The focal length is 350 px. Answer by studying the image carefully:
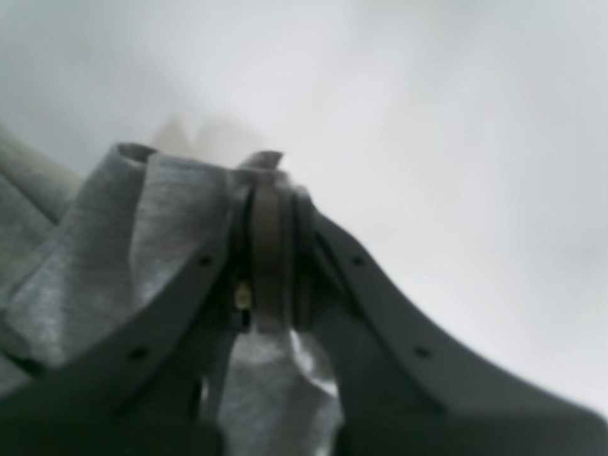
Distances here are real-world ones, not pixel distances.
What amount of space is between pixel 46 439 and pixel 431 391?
5.2 centimetres

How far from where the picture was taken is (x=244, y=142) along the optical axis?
0.19m

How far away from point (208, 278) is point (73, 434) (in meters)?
0.04

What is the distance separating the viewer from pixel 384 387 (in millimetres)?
63

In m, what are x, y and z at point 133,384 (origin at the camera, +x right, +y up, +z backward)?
(-0.026, -0.024, -0.050)

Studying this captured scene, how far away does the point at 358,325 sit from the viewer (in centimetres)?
7.1

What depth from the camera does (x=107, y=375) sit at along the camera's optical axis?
5.2 cm

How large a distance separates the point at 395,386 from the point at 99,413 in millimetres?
46

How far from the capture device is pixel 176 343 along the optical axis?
2.32 inches

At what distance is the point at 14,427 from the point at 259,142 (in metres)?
0.17

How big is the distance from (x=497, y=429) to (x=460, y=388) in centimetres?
1.1

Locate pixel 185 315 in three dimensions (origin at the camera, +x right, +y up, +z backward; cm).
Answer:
(-2.3, -1.7, -6.6)

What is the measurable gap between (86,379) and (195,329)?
0.02 meters

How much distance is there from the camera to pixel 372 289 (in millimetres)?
75

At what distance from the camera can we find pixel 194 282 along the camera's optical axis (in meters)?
0.08

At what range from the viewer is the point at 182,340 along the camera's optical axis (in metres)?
0.06

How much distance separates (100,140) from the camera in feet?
0.62

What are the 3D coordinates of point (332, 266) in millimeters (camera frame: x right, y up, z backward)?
(7, -10, -87)
